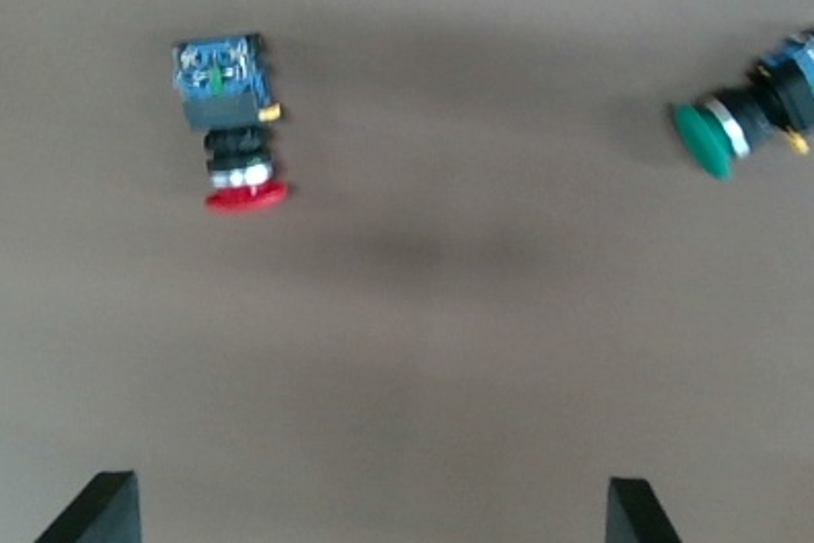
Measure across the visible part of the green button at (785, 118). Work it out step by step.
Physical size: about 4.4 cm
Endpoints: (754, 65), (804, 150)
Size in the image = sqrt((804 - 754)^2 + (150 - 65)^2) = 99 px
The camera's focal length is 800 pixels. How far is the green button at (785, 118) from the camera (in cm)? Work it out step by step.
Distance = focal length * physical size / size in the image = 800 * 4.4 / 99 = 35.6 cm
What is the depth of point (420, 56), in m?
0.367
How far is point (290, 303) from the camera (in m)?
0.408
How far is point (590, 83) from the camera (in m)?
0.369
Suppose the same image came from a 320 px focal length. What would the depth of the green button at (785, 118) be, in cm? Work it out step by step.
Distance = focal length * physical size / size in the image = 320 * 4.4 / 99 = 14.2 cm
